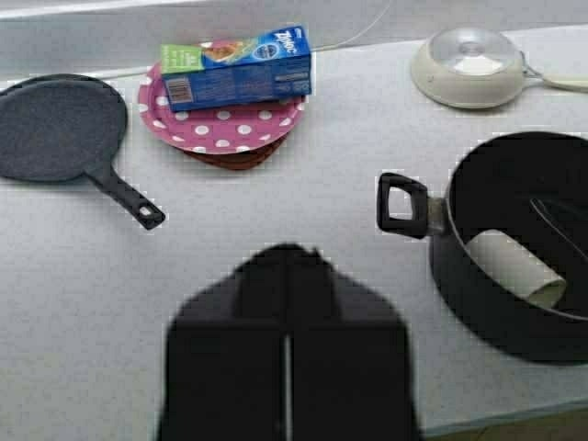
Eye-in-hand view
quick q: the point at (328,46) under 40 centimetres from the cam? no
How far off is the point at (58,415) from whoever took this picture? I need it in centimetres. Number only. 53.5
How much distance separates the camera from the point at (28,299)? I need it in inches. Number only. 23.7
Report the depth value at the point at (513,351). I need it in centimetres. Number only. 57.1
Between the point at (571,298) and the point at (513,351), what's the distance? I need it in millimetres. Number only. 97
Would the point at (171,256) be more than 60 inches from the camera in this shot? no
